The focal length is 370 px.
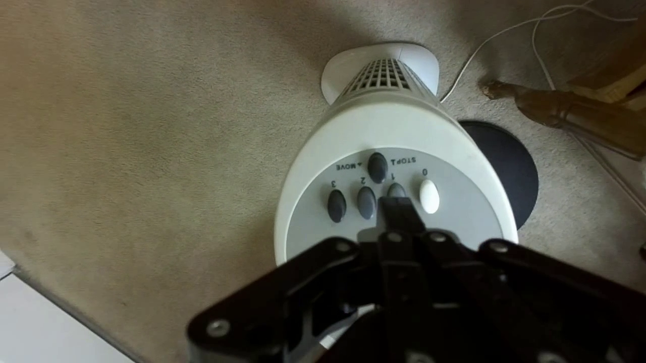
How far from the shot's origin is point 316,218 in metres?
0.222

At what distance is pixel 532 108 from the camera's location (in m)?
0.614

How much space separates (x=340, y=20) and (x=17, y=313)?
129.5 centimetres

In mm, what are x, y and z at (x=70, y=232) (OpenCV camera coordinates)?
(-802, 158, 1169)

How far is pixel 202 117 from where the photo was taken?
986 millimetres

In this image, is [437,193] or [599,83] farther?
[599,83]

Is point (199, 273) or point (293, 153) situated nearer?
point (293, 153)

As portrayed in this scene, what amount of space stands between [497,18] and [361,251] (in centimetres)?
87.4

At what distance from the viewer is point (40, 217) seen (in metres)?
1.163

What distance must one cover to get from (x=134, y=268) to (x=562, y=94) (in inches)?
48.31

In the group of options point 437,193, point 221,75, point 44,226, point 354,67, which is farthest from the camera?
point 44,226

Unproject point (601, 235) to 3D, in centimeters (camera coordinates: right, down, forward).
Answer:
(71.7, 13.8, 96.3)

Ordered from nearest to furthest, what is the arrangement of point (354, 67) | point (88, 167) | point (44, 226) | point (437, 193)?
point (437, 193) < point (354, 67) < point (88, 167) < point (44, 226)

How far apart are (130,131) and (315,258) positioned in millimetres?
1070

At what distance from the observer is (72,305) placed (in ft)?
4.168

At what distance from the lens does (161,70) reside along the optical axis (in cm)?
95.3

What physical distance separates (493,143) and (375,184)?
78.6 cm

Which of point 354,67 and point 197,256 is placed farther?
point 197,256

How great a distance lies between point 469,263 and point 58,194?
132.7cm

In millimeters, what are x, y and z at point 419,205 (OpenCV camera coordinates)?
(54, 13, 212)

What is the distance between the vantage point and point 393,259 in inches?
4.28

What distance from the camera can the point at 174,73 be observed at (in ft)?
3.122

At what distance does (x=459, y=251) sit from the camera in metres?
0.119
